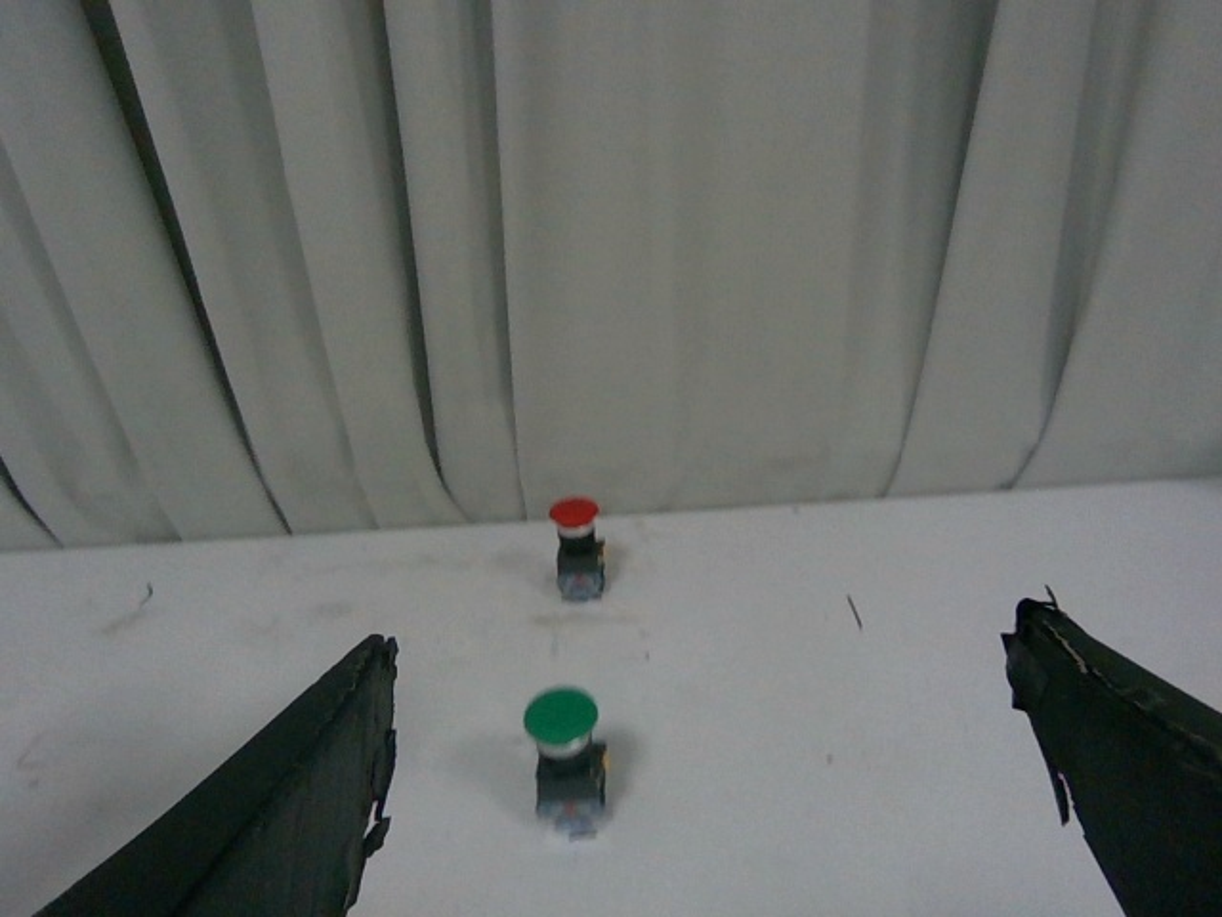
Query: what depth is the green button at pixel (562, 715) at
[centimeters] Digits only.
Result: 38.1
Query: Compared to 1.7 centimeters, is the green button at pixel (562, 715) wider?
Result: yes
